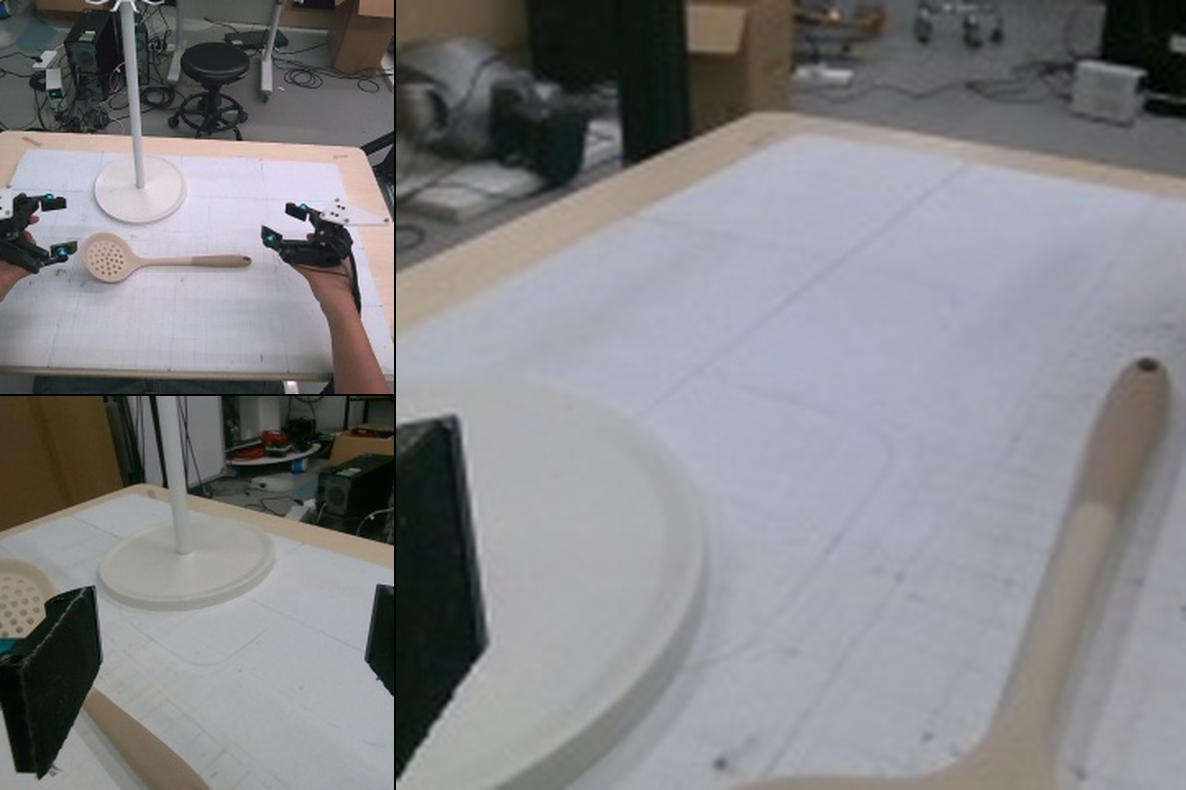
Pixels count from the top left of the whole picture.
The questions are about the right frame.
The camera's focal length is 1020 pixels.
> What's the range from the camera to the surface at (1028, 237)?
It's about 22.0 in away.
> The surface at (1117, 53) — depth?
About 118.9 in from the camera.
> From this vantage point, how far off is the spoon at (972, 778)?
Somewhere near 9.6 in.
